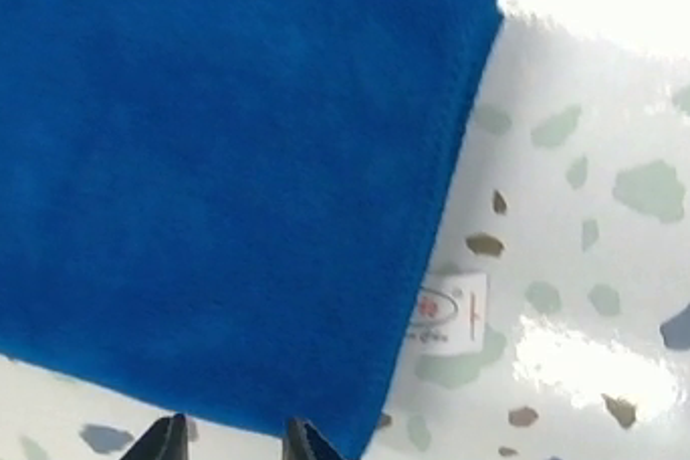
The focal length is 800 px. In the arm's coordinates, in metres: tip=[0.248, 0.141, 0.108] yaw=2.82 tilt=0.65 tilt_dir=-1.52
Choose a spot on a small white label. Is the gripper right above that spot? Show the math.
Small white label: pixel (446, 327)
Where the gripper would land: (322, 316)
Gap right in the image ≈ 0.037 m
Gap up in the image ≈ -0.003 m
Image right, in the arm's axes = (cos(yaw), sin(yaw)) = (cos(2.82), sin(2.82)) = (-0.949, 0.316)
Image up, in the arm's axes = (-sin(yaw), cos(yaw)) = (-0.316, -0.949)
Move = gap right · image right + gap up · image up = 0.037 · (-0.949, 0.316) + (-0.003) · (-0.316, -0.949) = (-0.034, 0.015) m
Goal = tip + move = (0.248, 0.141) + (-0.034, 0.015) = (0.214, 0.156) m
Length of the move = √((-0.034)² + 0.015²) = 0.037 m
Lined up (within 0.02 m)? 0.037 ≥ 0.02, so no
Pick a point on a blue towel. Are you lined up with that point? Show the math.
Blue towel: pixel (113, 128)
Where the gripper would land: (322, 316)
Gap right in the image ≈ -0.065 m
Gap up in the image ≈ 0.054 m
Image right, in the arm's axes = (cos(yaw), sin(yaw)) = (cos(2.82), sin(2.82)) = (-0.949, 0.316)
Image up, in the arm's axes = (-sin(yaw), cos(yaw)) = (-0.316, -0.949)
Move = gap right · image right + gap up · image up = -0.065 · (-0.949, 0.316) + 0.054 · (-0.316, -0.949) = (0.045, -0.072) m
Goal = tip + move = (0.248, 0.141) + (0.045, -0.072) = (0.293, 0.069) m
Length of the move = √(0.045² + (-0.072)²) = 0.085 m
Lined up (within 0.02 m)? 0.085 ≥ 0.02, so no
